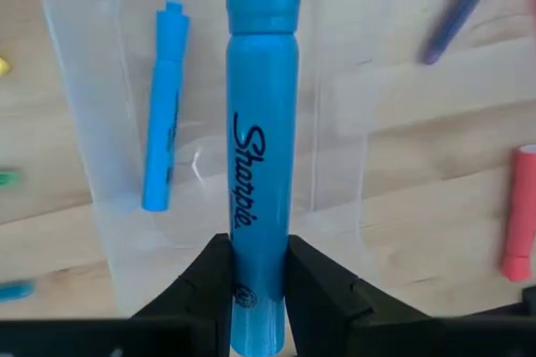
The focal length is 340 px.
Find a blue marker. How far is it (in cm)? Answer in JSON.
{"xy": [264, 19], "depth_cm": 7.2}
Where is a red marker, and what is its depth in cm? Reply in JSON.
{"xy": [533, 155], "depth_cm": 25.0}
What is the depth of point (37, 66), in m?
0.197
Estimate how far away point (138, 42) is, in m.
0.198
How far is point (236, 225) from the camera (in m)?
0.092
